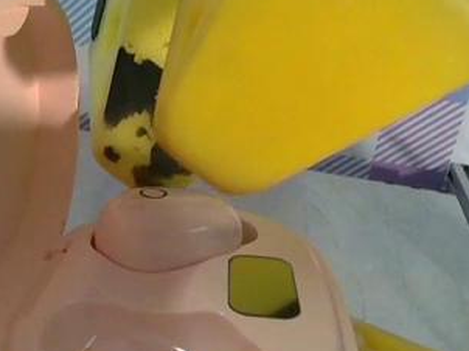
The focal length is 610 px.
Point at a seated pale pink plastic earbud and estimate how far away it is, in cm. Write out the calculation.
Position in the image: (149, 229)
Endpoints: (95, 229), (241, 229)
Size in the image = 241 - 95 = 146 px
Real size ~ 2.1 cm
Distance from the camera = focal length * real size / size in the image = 610 * 2.1 / 146 = 8.8 cm
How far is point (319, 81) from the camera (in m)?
0.066
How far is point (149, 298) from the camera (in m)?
0.073
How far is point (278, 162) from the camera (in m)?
0.073
